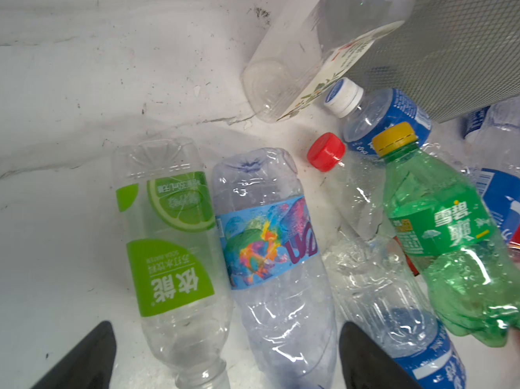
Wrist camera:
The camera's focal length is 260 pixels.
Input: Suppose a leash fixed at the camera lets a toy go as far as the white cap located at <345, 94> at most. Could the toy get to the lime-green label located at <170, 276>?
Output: yes
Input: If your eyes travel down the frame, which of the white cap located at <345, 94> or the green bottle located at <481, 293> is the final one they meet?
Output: the green bottle
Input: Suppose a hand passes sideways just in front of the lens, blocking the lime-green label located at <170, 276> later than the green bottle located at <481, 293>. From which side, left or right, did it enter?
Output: right
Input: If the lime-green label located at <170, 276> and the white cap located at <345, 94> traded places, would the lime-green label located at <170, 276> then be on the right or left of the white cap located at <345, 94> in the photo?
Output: right
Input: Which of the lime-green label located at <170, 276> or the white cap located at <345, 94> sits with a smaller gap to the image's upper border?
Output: the white cap
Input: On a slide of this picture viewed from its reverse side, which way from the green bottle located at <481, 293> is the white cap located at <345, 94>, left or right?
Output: right
